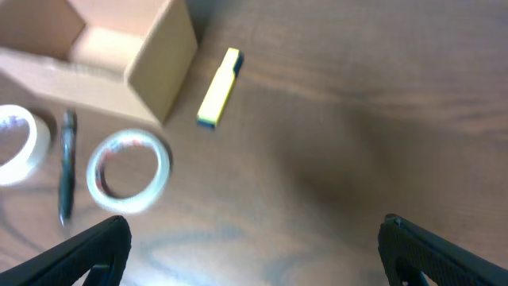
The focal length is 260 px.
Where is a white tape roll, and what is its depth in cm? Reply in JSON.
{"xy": [131, 137], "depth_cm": 31.9}
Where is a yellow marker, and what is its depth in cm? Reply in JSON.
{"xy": [216, 98], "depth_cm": 32.8}
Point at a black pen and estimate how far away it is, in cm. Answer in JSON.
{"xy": [69, 125], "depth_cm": 33.3}
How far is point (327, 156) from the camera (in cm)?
30.7
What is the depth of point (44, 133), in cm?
32.0
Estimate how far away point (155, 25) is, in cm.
25.7
